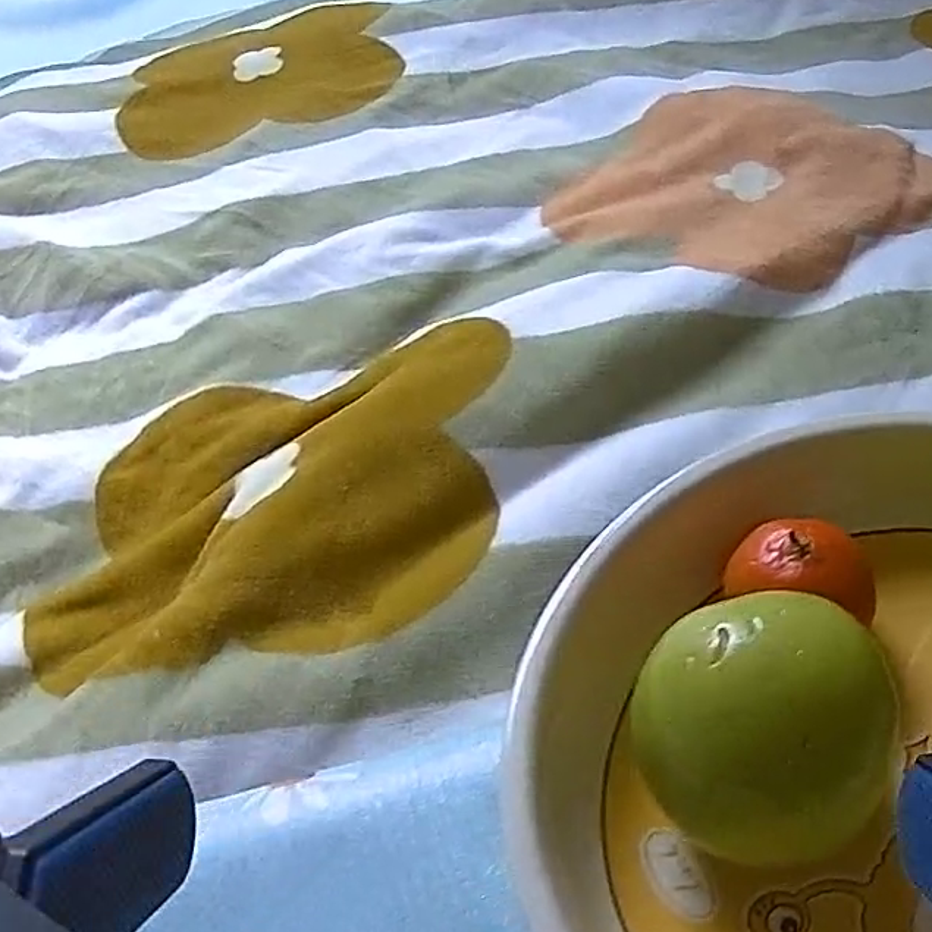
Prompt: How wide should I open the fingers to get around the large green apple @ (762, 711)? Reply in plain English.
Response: Looks like 52mm.

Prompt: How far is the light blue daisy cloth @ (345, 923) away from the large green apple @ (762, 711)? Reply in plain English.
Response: I'd say 103mm.

